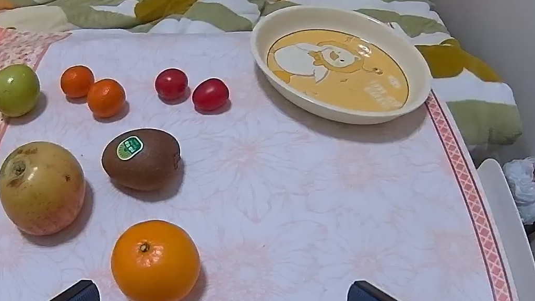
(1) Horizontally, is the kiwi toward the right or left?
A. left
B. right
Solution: A. left
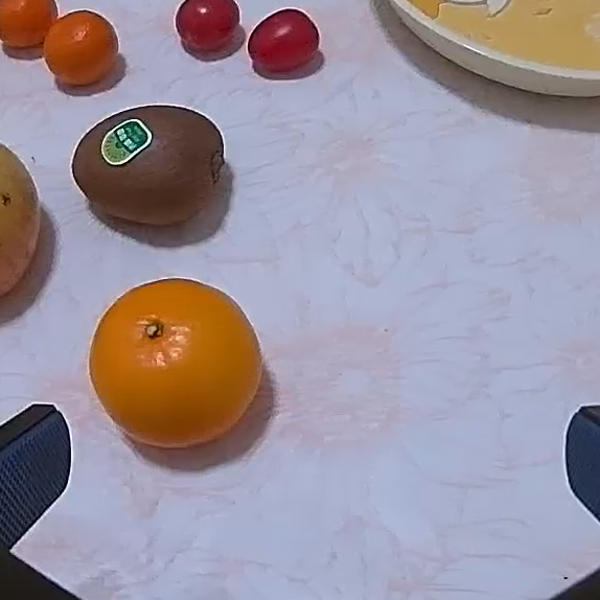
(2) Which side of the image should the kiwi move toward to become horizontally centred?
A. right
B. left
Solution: A. right
